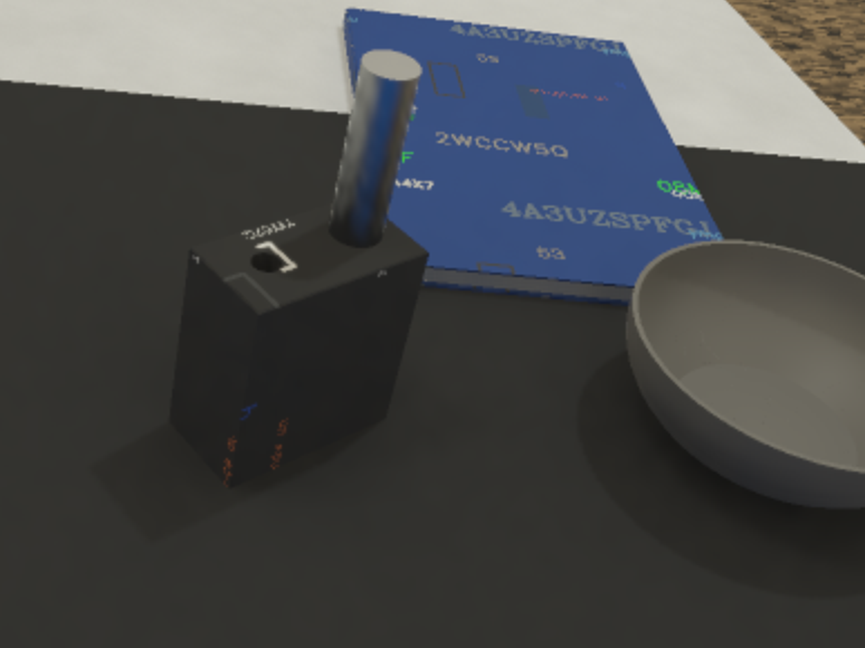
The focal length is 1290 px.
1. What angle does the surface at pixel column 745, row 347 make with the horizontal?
About 37 degrees.
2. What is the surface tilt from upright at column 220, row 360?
About 0 degrees.
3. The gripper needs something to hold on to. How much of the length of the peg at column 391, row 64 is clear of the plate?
About 5.3 cm.
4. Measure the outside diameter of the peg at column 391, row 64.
About 1.6 cm.
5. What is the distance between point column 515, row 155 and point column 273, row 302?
About 22.1 cm.
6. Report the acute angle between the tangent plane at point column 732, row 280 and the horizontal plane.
About 67 degrees.
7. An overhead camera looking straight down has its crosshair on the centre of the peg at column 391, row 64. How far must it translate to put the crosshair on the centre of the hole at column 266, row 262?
About 3.2 cm.
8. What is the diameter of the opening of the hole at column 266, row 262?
About 0.9 cm.
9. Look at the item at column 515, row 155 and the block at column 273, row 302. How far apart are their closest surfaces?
About 5.0 cm.
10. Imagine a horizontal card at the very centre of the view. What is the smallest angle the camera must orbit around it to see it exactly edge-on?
About 37 degrees.
